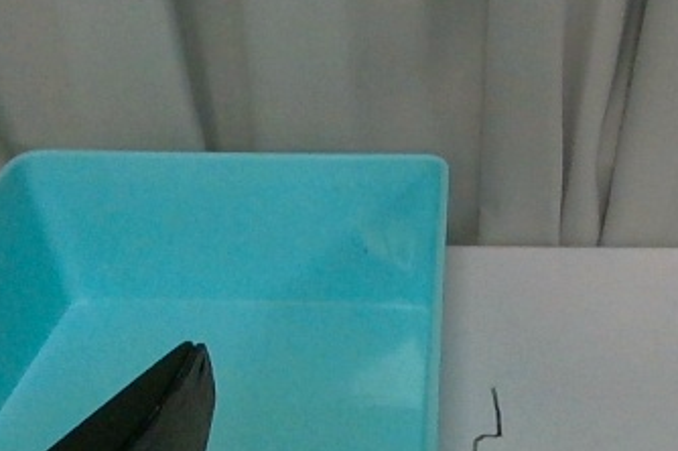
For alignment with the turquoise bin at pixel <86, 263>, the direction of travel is left.
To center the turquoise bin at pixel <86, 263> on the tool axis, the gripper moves 229 mm left and 217 mm down.
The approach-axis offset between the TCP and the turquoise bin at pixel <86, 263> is 317 mm.
